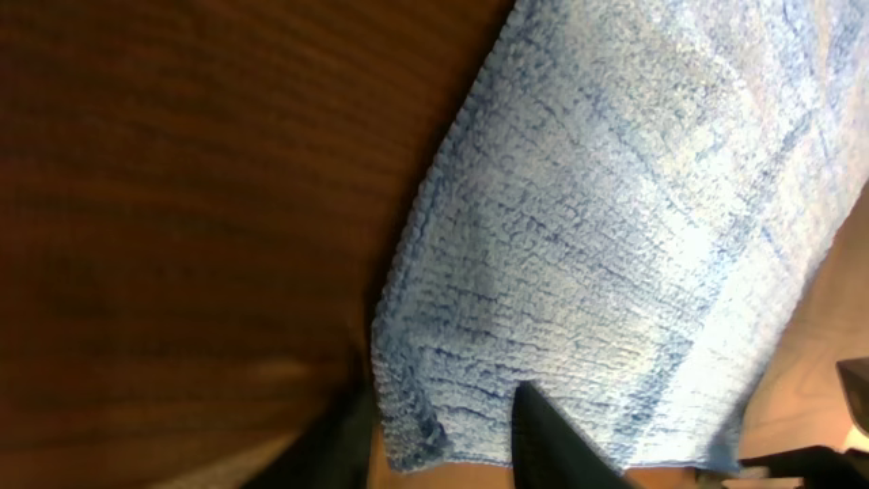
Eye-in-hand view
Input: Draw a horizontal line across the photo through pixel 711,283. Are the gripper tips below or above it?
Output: Below.
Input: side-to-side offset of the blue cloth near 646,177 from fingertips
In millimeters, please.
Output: 63 right
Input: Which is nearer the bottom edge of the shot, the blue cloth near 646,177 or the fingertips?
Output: The fingertips.
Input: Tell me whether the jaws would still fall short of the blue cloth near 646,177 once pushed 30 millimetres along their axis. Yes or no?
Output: Yes.
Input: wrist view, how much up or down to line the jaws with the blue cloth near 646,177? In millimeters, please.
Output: 33 up
